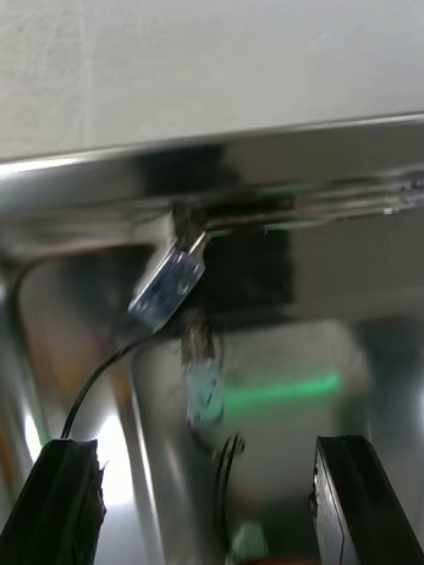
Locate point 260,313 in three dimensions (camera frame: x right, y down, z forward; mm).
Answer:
(14, 9, 141)

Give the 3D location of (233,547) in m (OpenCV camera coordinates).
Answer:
(0.007, 0.088, 0.171)

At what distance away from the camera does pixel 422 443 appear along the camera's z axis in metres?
0.162

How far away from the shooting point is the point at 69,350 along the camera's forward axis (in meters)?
0.140

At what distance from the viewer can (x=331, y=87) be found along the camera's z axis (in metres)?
0.121

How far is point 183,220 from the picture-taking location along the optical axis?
0.126 meters

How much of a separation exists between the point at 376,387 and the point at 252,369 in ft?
0.132

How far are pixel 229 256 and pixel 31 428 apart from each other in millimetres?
78

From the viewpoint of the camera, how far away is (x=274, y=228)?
13.2 centimetres

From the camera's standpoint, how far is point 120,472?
0.513 feet

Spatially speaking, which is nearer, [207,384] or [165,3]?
[165,3]

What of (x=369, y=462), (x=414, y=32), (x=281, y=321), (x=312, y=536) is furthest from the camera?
(x=312, y=536)

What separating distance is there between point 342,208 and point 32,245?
0.277ft

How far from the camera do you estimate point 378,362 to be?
0.493 feet

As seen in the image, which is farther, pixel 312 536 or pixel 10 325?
pixel 312 536

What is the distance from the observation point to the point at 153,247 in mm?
131

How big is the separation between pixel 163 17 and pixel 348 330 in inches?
3.98

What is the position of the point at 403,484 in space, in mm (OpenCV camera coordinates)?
(64, 67, 168)

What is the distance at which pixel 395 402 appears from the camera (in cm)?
15.6

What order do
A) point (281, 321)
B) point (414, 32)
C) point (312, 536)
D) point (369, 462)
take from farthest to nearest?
point (312, 536) > point (281, 321) > point (414, 32) > point (369, 462)

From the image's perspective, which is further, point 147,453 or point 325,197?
point 147,453

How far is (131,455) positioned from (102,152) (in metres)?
0.100

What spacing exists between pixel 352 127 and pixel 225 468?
0.372 ft
